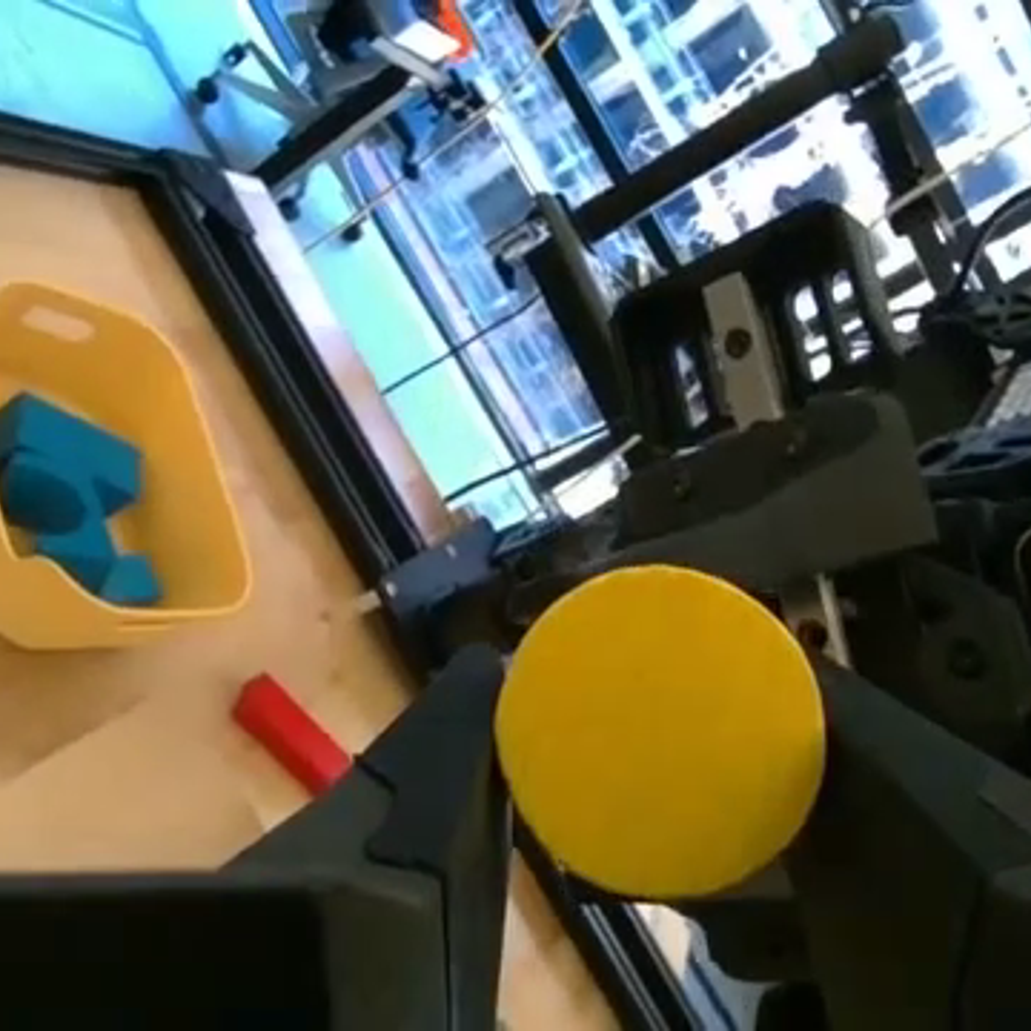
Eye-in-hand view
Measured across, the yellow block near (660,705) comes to 2.8 centimetres.
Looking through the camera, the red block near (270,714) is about 46.3 centimetres away.
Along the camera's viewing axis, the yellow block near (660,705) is 7.9 centimetres out.
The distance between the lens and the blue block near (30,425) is 38.3 centimetres.
